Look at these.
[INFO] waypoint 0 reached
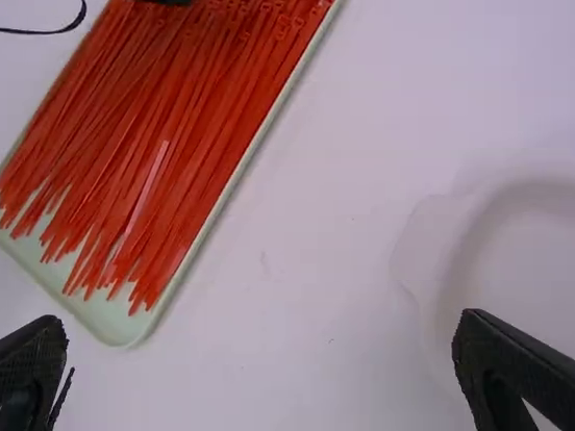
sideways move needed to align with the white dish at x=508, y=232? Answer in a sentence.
To be in line with the white dish at x=508, y=232, the fingertips should slide 6.1 inches to the right.
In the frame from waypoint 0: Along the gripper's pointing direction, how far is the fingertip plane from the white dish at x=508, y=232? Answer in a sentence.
Projected onto the approach axis, the distance from the fingertips to the white dish at x=508, y=232 comes to 5.7 inches.
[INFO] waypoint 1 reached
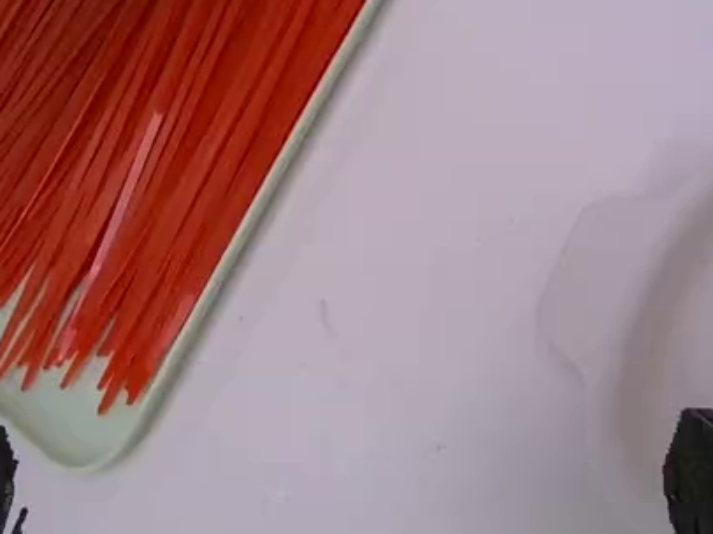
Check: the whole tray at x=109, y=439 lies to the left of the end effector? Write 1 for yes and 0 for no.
1
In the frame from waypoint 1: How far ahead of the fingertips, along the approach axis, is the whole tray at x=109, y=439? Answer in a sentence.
In the gripper's forward direction, the gap from the tips to the whole tray at x=109, y=439 measures 6.6 inches.
